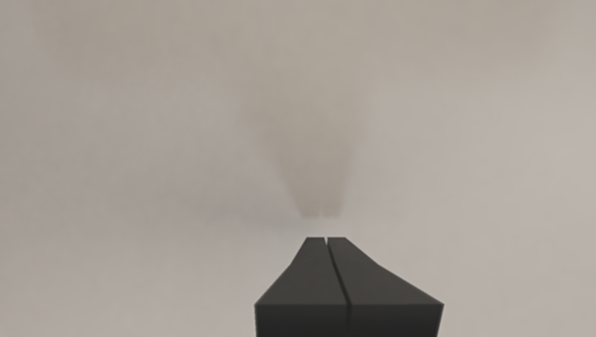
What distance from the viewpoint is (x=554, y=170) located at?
0.11 m

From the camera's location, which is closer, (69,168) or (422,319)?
(422,319)

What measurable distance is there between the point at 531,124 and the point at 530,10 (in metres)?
0.03

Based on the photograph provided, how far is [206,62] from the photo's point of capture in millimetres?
96

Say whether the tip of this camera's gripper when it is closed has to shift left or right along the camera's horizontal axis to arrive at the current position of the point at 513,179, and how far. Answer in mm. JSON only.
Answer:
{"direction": "right", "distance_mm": 64}

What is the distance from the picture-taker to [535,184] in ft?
0.37

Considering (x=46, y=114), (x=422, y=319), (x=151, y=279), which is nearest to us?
(x=422, y=319)

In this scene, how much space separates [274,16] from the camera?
92 mm

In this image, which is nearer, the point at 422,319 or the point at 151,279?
the point at 422,319

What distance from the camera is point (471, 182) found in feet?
0.36

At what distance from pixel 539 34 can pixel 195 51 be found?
3.94 inches

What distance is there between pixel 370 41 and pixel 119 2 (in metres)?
0.07

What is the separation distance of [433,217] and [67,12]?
0.13 m

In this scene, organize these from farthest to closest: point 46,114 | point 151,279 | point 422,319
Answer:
point 151,279
point 46,114
point 422,319

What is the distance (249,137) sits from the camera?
10.4cm

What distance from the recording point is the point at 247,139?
10.4 centimetres

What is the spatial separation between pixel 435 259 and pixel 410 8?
0.283 ft

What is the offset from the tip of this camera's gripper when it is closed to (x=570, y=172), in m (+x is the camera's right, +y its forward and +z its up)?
(0.083, 0.001, 0.024)

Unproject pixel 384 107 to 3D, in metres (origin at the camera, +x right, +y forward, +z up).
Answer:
(0.027, 0.102, 0.019)

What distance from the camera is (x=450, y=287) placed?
0.414 ft

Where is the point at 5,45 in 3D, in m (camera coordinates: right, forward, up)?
(-0.084, 0.094, 0.035)

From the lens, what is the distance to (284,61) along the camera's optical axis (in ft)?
0.32

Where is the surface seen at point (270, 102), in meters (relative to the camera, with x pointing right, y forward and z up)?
(-0.009, 0.100, 0.020)

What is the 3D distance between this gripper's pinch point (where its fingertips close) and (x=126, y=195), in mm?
69

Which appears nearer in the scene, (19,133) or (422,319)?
(422,319)

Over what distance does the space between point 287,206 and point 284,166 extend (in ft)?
0.05
